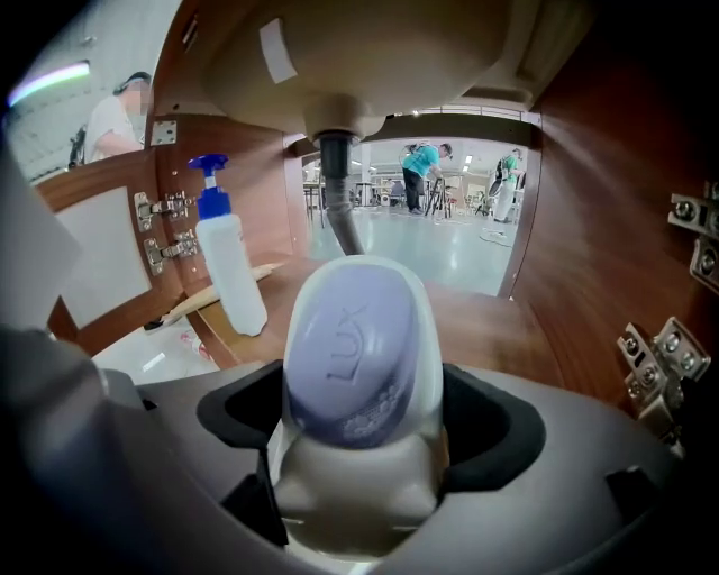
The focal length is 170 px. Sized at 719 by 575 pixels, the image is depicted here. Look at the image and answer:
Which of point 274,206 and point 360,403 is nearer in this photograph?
point 360,403

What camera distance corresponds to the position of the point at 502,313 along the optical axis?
0.186m

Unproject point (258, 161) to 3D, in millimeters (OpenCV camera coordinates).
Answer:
(-248, -293, 320)

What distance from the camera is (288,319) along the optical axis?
0.601ft

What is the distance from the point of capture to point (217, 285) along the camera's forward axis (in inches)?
5.01

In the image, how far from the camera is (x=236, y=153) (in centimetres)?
26.7

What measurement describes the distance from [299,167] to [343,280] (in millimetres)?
511

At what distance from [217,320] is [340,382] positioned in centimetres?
20.4

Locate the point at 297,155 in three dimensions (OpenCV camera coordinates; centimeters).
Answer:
(-18.6, -36.5, 40.3)

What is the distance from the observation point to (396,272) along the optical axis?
0.291ft

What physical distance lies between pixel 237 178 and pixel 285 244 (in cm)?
21.5

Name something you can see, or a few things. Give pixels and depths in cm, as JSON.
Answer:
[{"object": "drain pipe", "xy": [337, 202], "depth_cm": 20.3}]

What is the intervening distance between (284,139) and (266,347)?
1.662 ft

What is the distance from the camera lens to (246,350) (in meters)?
0.139

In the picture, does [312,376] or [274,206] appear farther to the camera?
[274,206]

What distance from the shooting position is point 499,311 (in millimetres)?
191

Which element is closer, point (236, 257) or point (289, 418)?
point (289, 418)

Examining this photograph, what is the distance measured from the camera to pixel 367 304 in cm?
7.7
